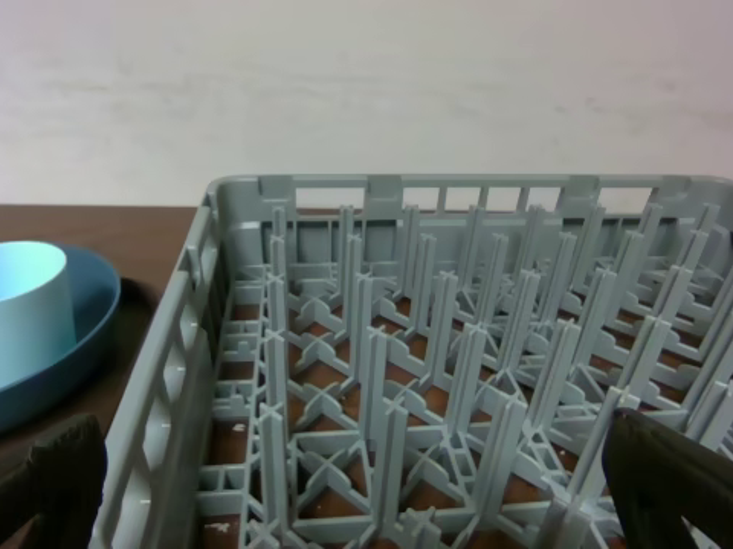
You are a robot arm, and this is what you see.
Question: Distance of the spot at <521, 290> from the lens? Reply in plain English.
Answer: Approximately 32.9 cm.

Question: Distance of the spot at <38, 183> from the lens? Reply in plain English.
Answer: Approximately 57.3 cm.

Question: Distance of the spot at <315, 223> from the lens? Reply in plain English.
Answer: Approximately 41.5 cm.

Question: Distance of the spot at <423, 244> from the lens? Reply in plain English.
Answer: Approximately 40.2 cm.

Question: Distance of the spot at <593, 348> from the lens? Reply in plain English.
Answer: Approximately 37.3 cm.

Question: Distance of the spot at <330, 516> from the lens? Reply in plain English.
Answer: Approximately 25.7 cm.

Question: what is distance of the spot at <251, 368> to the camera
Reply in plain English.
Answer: 34.9 cm from the camera.

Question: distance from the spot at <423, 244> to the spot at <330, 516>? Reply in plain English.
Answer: About 21.8 cm.

